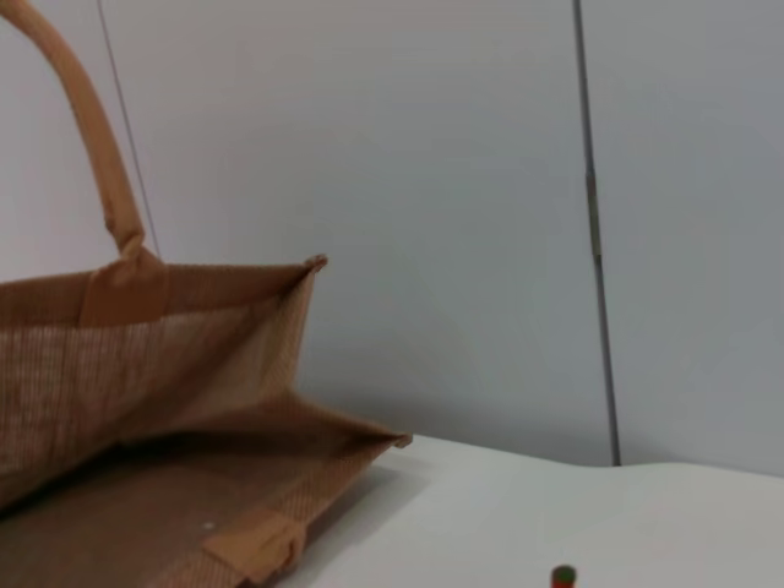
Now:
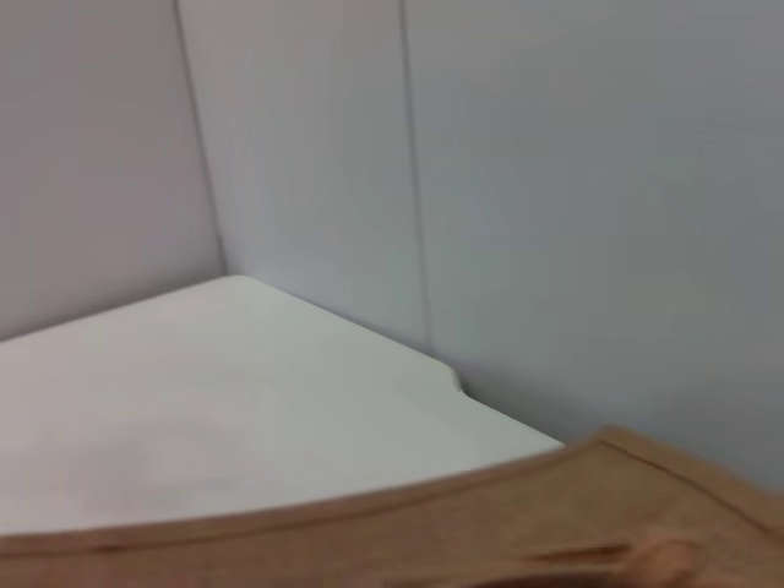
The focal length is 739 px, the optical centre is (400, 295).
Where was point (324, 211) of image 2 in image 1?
[90, 268]
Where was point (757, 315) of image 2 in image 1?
[438, 280]
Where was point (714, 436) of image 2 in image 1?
[430, 387]
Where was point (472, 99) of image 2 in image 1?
[208, 145]
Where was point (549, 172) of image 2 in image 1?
[277, 196]
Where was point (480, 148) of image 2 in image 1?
[221, 185]
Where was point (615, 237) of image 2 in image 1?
[334, 240]
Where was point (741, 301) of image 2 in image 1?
[426, 272]
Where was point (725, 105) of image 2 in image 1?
[387, 125]
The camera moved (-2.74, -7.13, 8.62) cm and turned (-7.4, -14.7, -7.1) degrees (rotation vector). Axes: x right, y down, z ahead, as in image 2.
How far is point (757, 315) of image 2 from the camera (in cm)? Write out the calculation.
Same point in image 1: (438, 280)
Lens distortion: small
Without the rotation = (438, 280) rotated by (7.4, 14.7, 7.1) degrees = (644, 198)
Shift in y = 198 − 315 = -117 px
Pixels from centre = 198 − 295 = -97 px
Depth = (focal length × move down − pixels from centre × move ahead) ÷ shift = (739 × (-7.13) − (-97) × 8.62) ÷ (-117) = (-5269.07 − (-836.14)) ÷ (-117) = -4432.93 ÷ (-117) = 37.9 cm
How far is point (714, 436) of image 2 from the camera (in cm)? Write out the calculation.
Same point in image 1: (430, 387)
Lens distortion: small
Without the rotation = (430, 387) rotated by (7.4, 14.7, 7.1) degrees = (619, 308)
Shift in y = 308 − 436 = -128 px
Pixels from centre = 308 − 295 = 13 px
Depth = (focal length × move down − pixels from centre × move ahead) ÷ shift = (739 × (-7.13) − 13 × 8.62) ÷ (-128) = (-5269.07 − 112.06) ÷ (-128) = -5381.13 ÷ (-128) = 42.0 cm
